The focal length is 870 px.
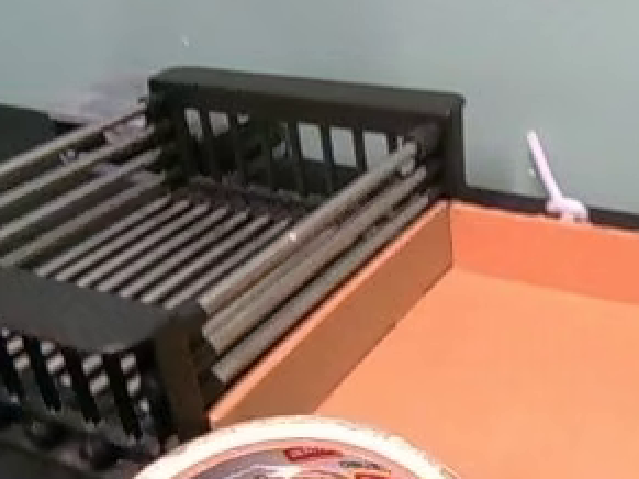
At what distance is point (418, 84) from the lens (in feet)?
1.913

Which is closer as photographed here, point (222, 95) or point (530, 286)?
point (530, 286)

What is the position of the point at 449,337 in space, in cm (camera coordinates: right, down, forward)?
(6.3, 4.8, 41.8)

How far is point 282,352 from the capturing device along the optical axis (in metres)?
0.359

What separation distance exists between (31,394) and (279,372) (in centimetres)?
12.0

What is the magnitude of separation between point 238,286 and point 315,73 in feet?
1.074

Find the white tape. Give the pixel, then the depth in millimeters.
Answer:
(306, 449), 199 millimeters

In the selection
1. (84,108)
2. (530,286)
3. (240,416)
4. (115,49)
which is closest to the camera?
(240,416)

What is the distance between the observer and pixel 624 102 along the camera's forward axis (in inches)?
19.57

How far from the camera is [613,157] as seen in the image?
0.515 metres

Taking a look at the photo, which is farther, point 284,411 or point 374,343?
point 374,343

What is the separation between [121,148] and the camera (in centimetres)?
54.8

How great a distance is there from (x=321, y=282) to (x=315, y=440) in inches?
7.62

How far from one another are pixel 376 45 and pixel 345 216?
8.68 inches

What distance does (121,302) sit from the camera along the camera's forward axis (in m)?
0.315

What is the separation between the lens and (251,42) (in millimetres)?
660

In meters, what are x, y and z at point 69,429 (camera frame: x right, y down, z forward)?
(-0.101, 0.078, 0.370)

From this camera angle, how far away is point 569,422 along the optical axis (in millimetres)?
348
